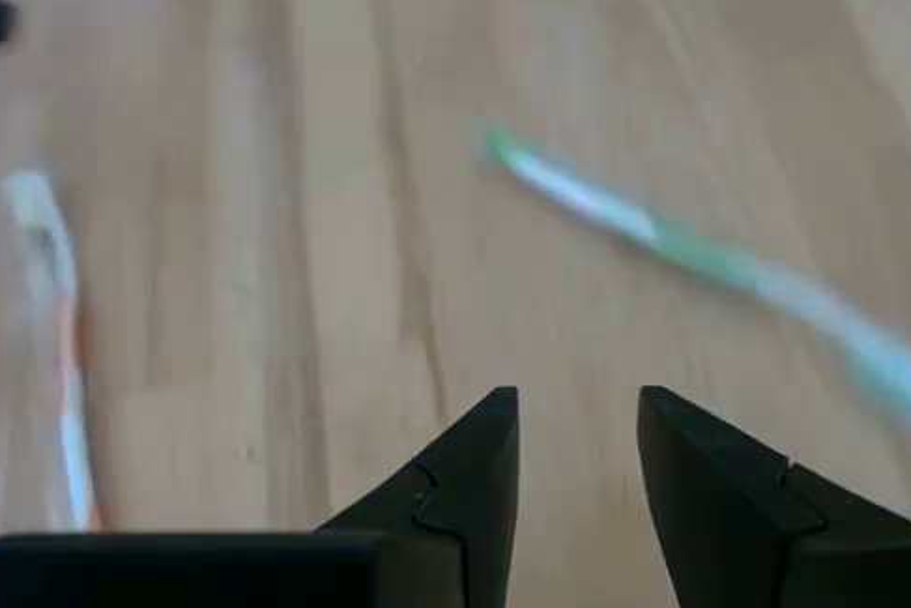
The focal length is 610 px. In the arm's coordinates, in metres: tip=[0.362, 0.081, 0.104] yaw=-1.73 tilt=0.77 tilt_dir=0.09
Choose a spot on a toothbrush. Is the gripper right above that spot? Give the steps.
Toothbrush: pixel (910, 380)
Where the gripper would land: (621, 471)
Error right in the image ≈ 0.092 m
Error up in the image ≈ 0.025 m
Image right, in the arm's axes = (cos(yaw), sin(yaw)) = (cos(-1.73), sin(-1.73)) = (-0.159, -0.987)
Image up, in the arm's axes = (-sin(yaw), cos(yaw)) = (0.987, -0.159)
Move = error right * image right + error up * image up = 0.092 * (-0.159, -0.987) + 0.025 * (0.987, -0.159) = (0.010, -0.095) m
New position = tip + move = (0.362, 0.081) + (0.010, -0.095) = (0.372, -0.014) m
Distance to move = sqrt(0.010^2 + (-0.095)^2) = 0.096 m
Lined up (within 0.02 m)? 0.096 >= 0.02, so no
